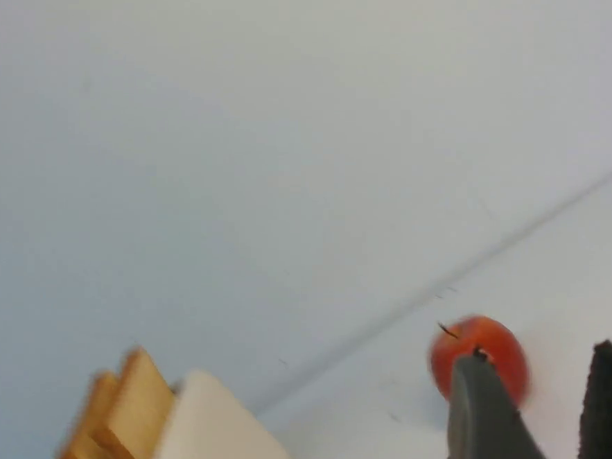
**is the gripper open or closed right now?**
The gripper looks open, with a gap between its two dark fingers.

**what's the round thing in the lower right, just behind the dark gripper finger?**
a red apple

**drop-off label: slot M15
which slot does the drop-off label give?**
The drop-off label gives slot M15.

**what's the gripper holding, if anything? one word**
nothing

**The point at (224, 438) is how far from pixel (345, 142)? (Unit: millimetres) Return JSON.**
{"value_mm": 370}

